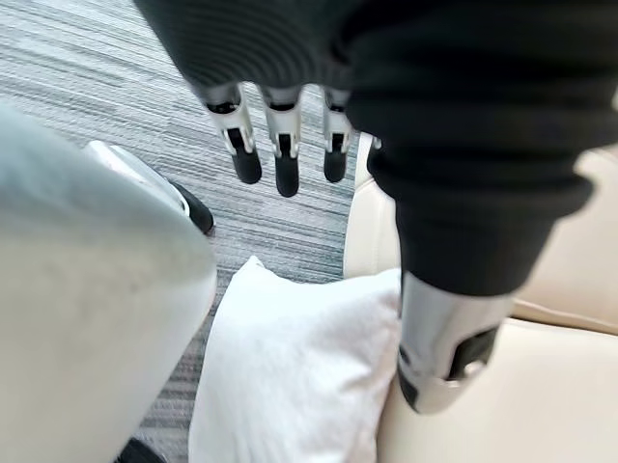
closer to camera: the spot at pixel [508, 358] or the spot at pixel [193, 96]?
A. the spot at pixel [508, 358]
B. the spot at pixel [193, 96]

A.

closer to camera: the spot at pixel [520, 346] or the spot at pixel [287, 253]?
A. the spot at pixel [287, 253]
B. the spot at pixel [520, 346]

B.

closer to camera: the spot at pixel [565, 231] or the spot at pixel [55, 122]?
A. the spot at pixel [565, 231]
B. the spot at pixel [55, 122]

A.

Checking: how far is the spot at pixel [576, 407] from my camera right now?
A. 27.2 centimeters
B. 2.7 centimeters
C. 5.9 centimeters
D. 12.6 centimeters

A.

